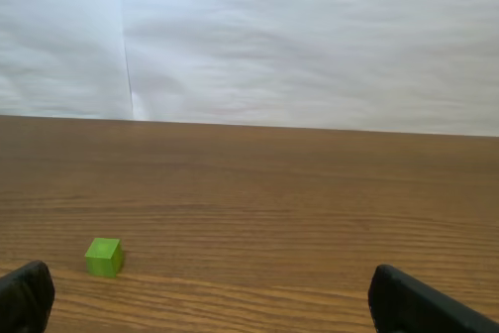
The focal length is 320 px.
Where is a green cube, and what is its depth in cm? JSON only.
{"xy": [105, 257], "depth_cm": 30.5}
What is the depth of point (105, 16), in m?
0.553
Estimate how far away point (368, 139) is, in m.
0.579
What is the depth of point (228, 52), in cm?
56.2
